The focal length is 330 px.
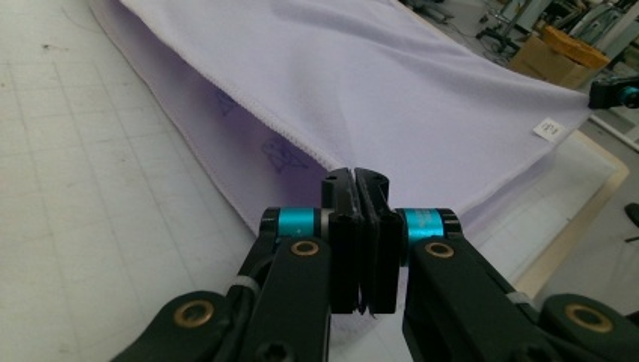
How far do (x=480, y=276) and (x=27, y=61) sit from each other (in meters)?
0.247

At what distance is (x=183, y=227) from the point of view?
14.8cm

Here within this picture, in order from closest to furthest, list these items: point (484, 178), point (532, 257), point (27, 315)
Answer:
point (27, 315) → point (532, 257) → point (484, 178)

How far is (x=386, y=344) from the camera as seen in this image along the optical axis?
5.61 inches

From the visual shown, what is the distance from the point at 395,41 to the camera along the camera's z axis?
0.331m

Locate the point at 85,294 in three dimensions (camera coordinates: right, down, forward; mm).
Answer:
(-85, 41, 117)

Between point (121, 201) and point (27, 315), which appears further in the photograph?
point (121, 201)

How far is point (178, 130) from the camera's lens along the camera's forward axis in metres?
0.187

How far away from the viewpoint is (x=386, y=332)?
0.146 metres

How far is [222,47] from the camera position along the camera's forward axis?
22.9cm

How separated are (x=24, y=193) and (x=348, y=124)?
0.172 meters

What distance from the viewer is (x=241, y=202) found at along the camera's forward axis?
0.164 m

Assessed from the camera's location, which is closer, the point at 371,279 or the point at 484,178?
the point at 371,279

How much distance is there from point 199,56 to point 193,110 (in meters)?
0.035

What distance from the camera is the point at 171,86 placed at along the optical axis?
0.203 m

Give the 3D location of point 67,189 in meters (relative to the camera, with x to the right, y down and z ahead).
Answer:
(-0.110, 0.004, 0.141)

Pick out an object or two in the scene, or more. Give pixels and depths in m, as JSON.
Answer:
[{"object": "towel", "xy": [392, 91], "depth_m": 0.276}]

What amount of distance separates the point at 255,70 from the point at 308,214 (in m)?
0.166
